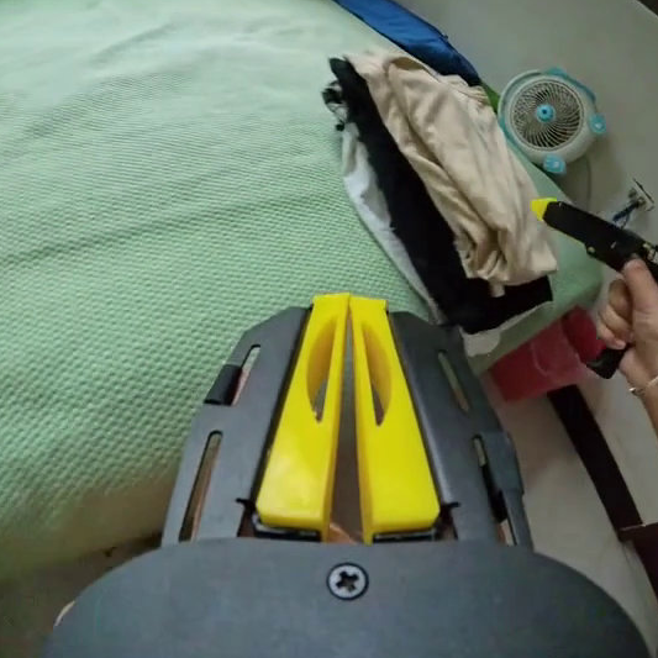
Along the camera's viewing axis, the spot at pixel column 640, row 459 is 945 millimeters out.
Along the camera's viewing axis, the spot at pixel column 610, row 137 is 759 millimeters out.
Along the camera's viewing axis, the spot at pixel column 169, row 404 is 283 millimeters out.
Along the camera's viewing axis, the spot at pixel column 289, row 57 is 651 millimeters out.
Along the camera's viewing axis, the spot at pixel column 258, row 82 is 549 millimeters out.
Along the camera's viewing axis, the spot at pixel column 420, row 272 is 407 millimeters out.
